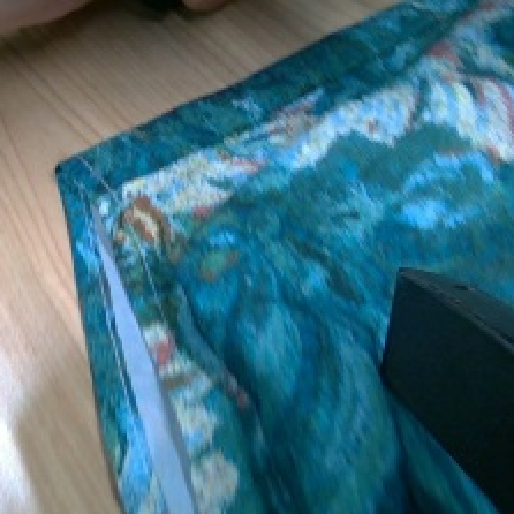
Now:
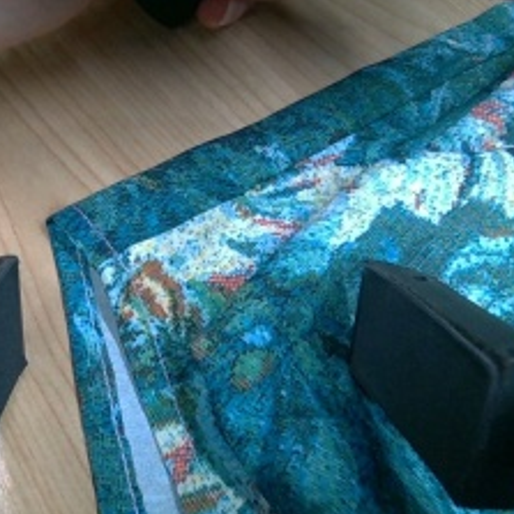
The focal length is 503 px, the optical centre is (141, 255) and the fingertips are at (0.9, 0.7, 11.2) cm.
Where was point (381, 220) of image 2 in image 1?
[338, 145]
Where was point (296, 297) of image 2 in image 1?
[260, 207]
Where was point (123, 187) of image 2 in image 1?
[118, 139]
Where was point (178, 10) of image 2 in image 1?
out of view
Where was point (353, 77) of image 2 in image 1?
[324, 39]
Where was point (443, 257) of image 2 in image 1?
[400, 172]
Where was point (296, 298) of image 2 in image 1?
[260, 208]
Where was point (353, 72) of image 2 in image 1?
[325, 35]
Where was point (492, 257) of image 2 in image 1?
[446, 173]
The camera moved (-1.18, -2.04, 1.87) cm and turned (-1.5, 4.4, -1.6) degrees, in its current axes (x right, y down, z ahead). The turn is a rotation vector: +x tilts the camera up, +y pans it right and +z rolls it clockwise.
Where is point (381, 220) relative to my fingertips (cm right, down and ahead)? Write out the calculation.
Same point in image 1: (338, 145)
Lens distortion: small
Without the rotation = (338, 145) rotated by (1.5, -4.4, 1.6) degrees = (299, 139)
Shift in x = 299 - 381 = -82 px
Pixels from centre = 299 - 141 = 158 px
Depth = (focal length · move right - pixels from centre · move ahead) / shift = (503 · (-1.18) - 158 · 1.87) / (-82) = (-593.54 - 295.46) / (-82) = -889 / (-82) = 10.8 cm
Right of the camera = (x - centre x) · depth / focal length = (381 - 141) · 10.8 / 503 = 5.2 cm
Down from the camera = (y - centre y) · depth / focal length = (220 - 255) · 10.8 / 503 = -0.8 cm
From the fingertips = (right, down, depth) - fingertips = (5.2, -0.8, 10.8) - (0.9, 0.7, 11.2) = (4.3, -1.5, -0.4) cm
Is that point where the fingertips would close? maybe
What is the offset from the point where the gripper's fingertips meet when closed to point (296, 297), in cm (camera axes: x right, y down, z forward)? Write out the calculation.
Same point in image 1: (260, 207)
Lens distortion: small
Without the rotation = (260, 207) rotated by (1.5, -4.4, 1.6) degrees = (222, 197)
Shift in y = 197 - 297 = -100 px
Pixels from centre = 197 - 255 = -58 px
Depth = (focal length · move down - pixels from centre · move ahead) / shift = (503 · (-2.04) - (-58) · 1.87) / (-100) = (-1026.12 - (-108.46)) / (-100) = -917.66 / (-100) = 9.2 cm
Right of the camera = (x - centre x) · depth / focal length = (296 - 141) · 9.2 / 503 = 2.8 cm
Down from the camera = (y - centre y) · depth / focal length = (297 - 255) · 9.2 / 503 = 0.8 cm
From the fingertips = (right, down, depth) - fingertips = (2.8, 0.8, 9.2) - (0.9, 0.7, 11.2) = (1.9, 0.1, -2.0) cm
Is that point where the fingertips would close? yes
